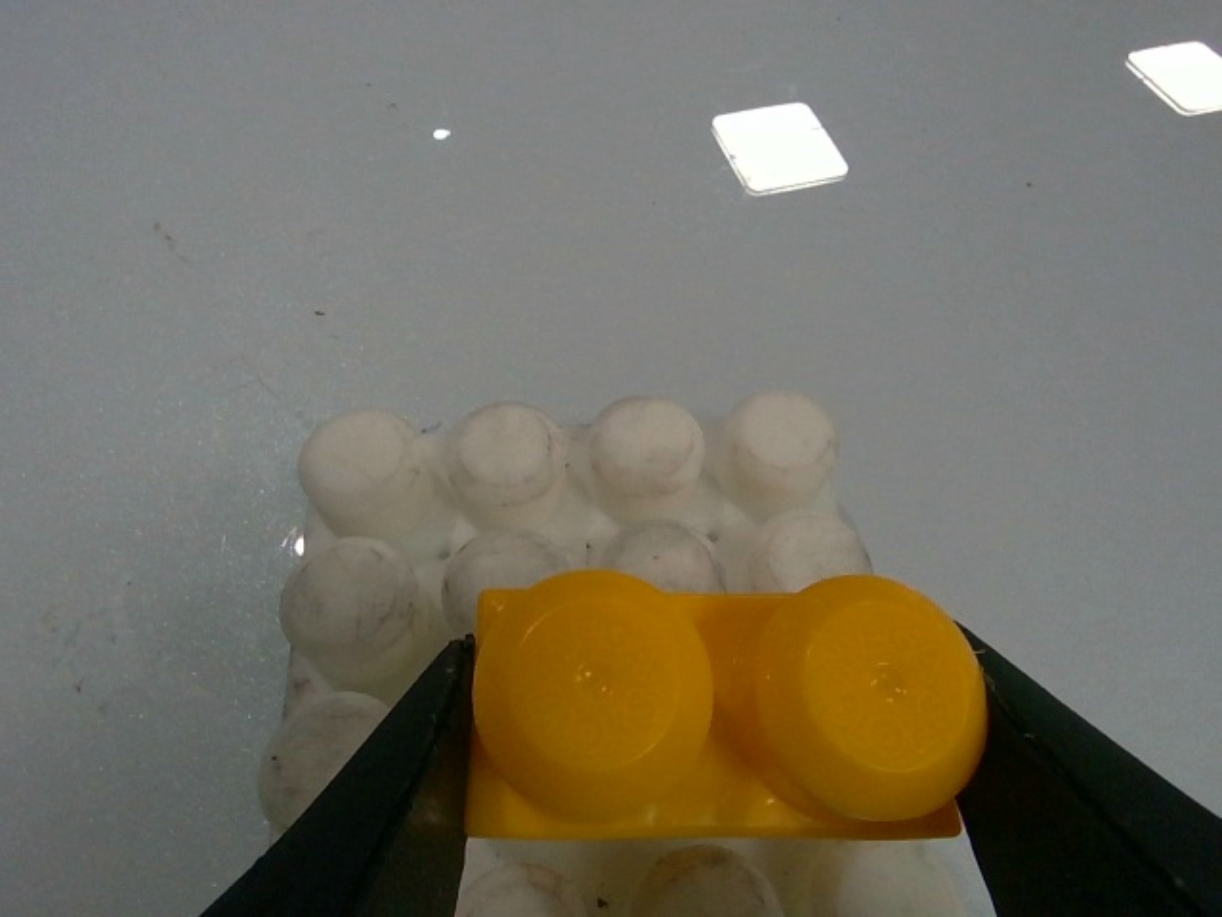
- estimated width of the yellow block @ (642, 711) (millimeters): 27
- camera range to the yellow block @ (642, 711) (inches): 3.1
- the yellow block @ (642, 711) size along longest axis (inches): 2.2
